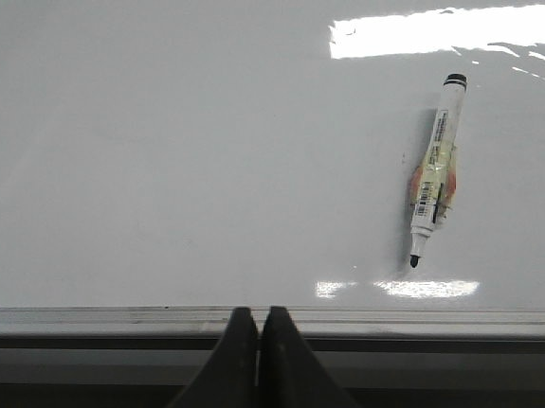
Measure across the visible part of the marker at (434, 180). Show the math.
Physical span ≈ 12.7 cm
Edges: (410, 254), (466, 85)
Span in pixels = √((466 - 410)² + (254 - 85)²) = 178 px
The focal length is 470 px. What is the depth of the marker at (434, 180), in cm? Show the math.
Depth = focal length · physical span / span in pixels = 470 · 12.7 / 178 = 33.5 cm
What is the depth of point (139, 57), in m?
0.375
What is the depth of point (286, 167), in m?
0.344
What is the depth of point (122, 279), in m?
0.328
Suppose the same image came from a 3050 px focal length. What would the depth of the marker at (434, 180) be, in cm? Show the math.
Depth = focal length · physical span / span in pixels = 3050 · 12.7 / 178 = 217.6 cm
